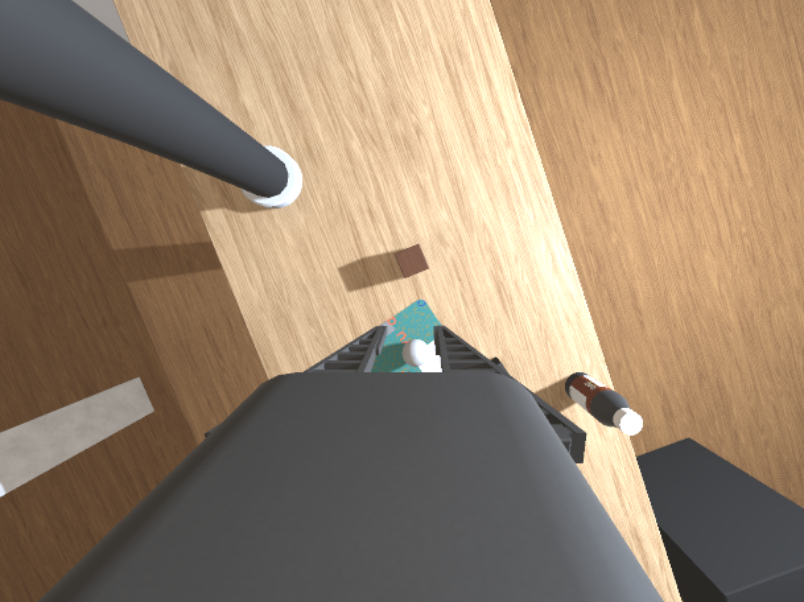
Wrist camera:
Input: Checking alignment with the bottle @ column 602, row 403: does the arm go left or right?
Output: right
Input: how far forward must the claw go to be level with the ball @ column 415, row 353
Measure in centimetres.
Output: 25.1 centimetres
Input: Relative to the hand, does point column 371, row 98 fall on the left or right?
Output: left
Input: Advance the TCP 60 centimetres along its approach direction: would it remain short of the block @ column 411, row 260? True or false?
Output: false
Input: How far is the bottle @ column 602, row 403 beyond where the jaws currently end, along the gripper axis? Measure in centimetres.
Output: 20.7 centimetres
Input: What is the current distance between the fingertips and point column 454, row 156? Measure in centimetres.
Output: 38.0 centimetres
